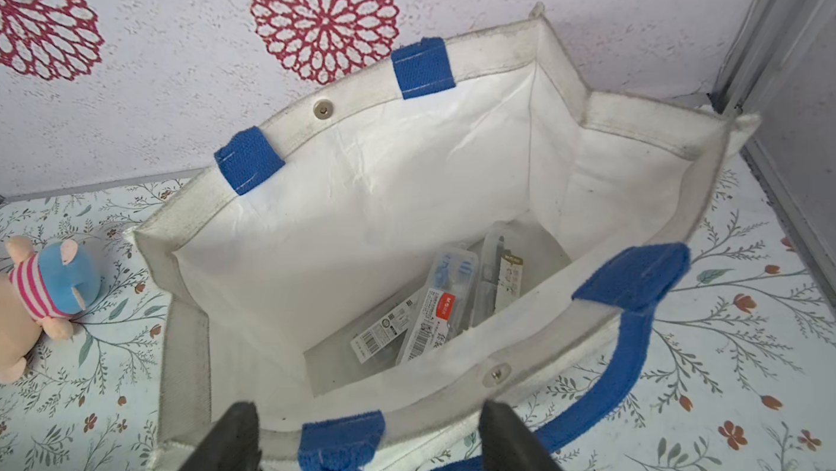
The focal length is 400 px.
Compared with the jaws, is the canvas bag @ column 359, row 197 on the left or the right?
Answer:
left
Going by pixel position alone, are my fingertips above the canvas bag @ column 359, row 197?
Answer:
no
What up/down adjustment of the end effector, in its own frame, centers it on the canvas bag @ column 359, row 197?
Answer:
down 69 mm
